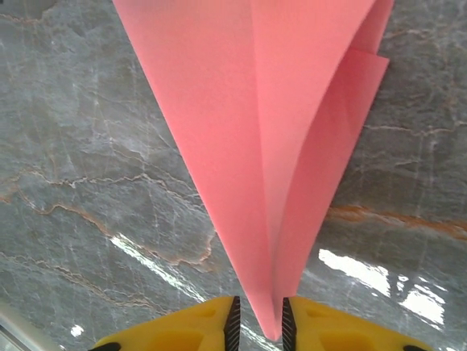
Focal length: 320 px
tool-frame planar TCP move to the paper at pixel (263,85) (centimetres; positive means right and up)	[0.0, 5.9]
camera range to the paper (centimetres)	9.9
